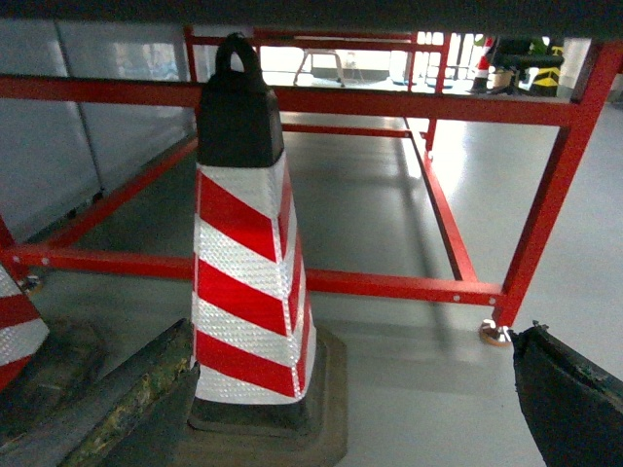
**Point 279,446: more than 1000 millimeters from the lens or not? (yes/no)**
No

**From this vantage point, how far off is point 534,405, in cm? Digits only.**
8.9

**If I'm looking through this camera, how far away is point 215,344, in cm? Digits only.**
61.3

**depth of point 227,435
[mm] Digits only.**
679

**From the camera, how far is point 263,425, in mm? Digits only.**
682

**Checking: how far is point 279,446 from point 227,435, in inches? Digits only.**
3.7

